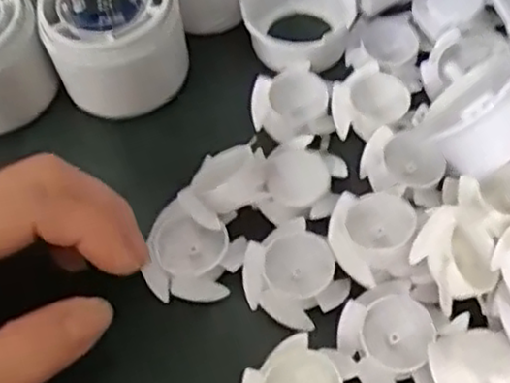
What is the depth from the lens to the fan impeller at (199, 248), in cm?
27.0
